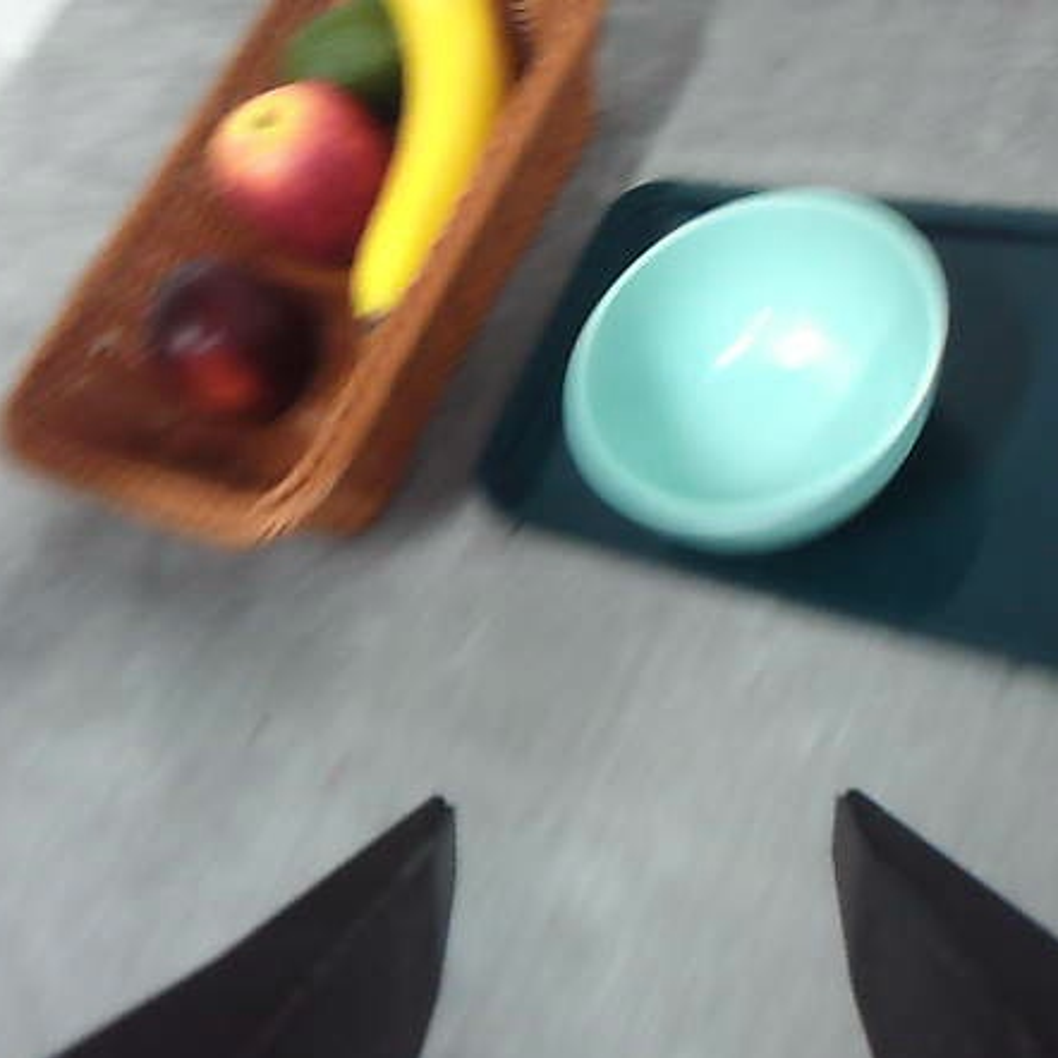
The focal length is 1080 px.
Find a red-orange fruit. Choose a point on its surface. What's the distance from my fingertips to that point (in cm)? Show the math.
Where the fingertips would meet: at (647, 830), depth ≈ 12.3 cm
Red-orange fruit: at (298, 163), depth ≈ 44.5 cm
Ahead = object depth - fingertip depth = 44.5 - 12.3 = 32.2 cm
Right of the fingertips ≈ -14.1 cm
Down from the fingertips ≈ -19.7 cm
Total distance = sqrt(ahead^2 + right^2 + down^2) = sqrt(32.2^2 + (-14.1)^2 + (-19.7)^2) = 40.3 cm
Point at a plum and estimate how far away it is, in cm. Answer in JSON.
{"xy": [226, 343], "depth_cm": 43.9}
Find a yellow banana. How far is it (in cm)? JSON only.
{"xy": [434, 123], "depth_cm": 43.6}
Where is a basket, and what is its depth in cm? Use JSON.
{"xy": [321, 467], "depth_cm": 38.2}
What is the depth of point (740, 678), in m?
0.36
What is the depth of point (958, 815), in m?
0.32
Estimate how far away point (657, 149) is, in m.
0.48
